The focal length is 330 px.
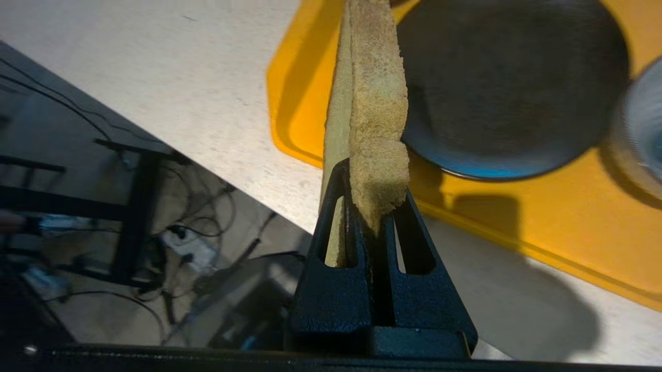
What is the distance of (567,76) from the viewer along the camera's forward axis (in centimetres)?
27.9

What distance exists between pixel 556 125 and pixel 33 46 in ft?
2.296

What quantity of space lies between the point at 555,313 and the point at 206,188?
1.333 m

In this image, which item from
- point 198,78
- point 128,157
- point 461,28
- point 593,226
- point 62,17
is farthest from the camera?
point 128,157

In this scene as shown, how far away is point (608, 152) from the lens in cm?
27.3

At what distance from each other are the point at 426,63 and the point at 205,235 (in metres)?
1.236

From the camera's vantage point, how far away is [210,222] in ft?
4.431

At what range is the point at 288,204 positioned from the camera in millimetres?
342

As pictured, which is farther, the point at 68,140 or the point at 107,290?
the point at 68,140

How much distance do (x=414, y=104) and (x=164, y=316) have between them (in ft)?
4.661

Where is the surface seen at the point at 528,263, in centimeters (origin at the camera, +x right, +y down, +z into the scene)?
(16.6, 6.4, 27.7)

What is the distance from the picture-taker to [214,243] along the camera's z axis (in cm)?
132.8

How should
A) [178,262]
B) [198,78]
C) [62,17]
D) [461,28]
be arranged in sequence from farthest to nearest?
1. [178,262]
2. [62,17]
3. [198,78]
4. [461,28]

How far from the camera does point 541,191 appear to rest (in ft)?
0.924

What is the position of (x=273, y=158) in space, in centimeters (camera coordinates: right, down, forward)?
(-6.4, -3.1, 35.7)

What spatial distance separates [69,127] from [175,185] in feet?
2.390

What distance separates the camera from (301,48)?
35.3 cm

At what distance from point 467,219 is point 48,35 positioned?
0.639m

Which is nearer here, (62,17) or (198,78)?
(198,78)

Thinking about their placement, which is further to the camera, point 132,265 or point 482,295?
point 132,265

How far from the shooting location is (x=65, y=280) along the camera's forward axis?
4.888 feet

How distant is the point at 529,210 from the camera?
282mm

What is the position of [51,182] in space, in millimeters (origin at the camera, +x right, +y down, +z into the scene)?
(-1355, -24, 1568)
